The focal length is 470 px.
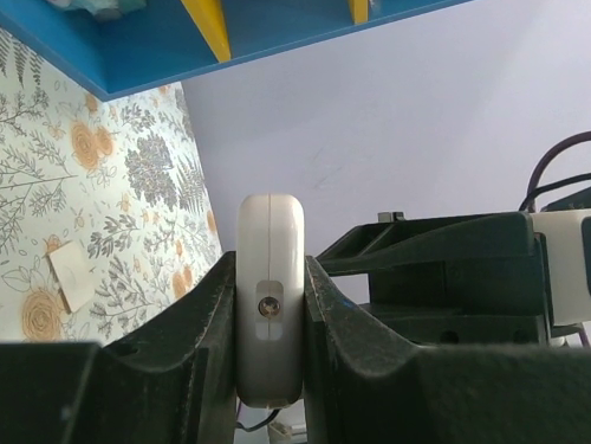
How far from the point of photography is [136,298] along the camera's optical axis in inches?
17.74

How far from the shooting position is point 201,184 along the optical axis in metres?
0.77

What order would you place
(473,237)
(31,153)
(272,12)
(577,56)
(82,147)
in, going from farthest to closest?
(577,56), (272,12), (82,147), (31,153), (473,237)

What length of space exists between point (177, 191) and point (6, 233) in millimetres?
354

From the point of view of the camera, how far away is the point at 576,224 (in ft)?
0.78

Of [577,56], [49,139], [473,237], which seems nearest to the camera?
[473,237]

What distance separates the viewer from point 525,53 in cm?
77.0

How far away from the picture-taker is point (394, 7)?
0.42 metres

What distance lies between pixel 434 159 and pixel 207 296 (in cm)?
75.6

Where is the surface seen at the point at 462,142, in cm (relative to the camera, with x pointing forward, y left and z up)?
(79.6, -28.4, 13.5)

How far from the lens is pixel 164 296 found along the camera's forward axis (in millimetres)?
517

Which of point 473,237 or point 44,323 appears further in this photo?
point 44,323

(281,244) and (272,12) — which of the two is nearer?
(281,244)

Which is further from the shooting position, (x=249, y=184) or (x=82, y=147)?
(x=249, y=184)

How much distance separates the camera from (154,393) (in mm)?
44

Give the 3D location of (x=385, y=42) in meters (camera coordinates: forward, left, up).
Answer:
(0.784, -0.153, 0.306)

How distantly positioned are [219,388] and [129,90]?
1.469 feet

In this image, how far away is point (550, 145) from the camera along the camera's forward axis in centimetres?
78.6

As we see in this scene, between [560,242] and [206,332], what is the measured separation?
0.22m

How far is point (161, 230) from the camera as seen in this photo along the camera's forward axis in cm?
55.1

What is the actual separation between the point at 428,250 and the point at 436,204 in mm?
601

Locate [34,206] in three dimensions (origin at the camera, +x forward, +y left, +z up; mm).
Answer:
(324, 188, 11)
